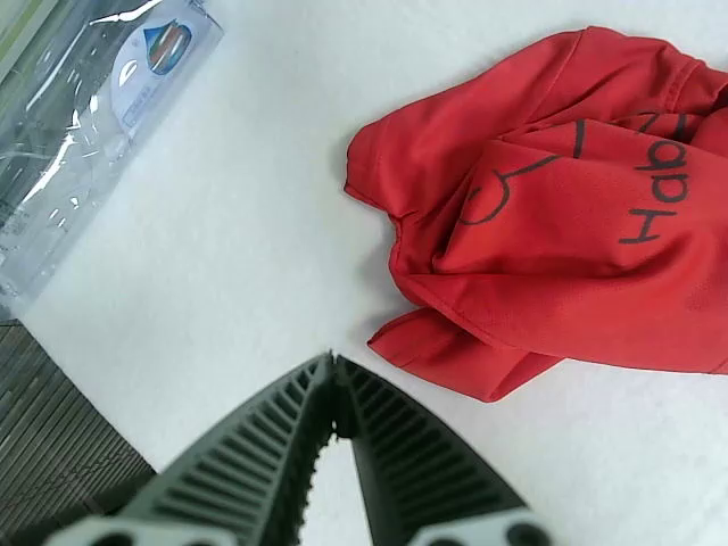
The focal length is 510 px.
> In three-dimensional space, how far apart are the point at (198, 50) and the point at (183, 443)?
22.1 centimetres.
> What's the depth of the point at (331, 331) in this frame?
27.1 centimetres.
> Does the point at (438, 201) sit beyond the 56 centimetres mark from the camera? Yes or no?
No.
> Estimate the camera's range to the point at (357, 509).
26.3 centimetres.
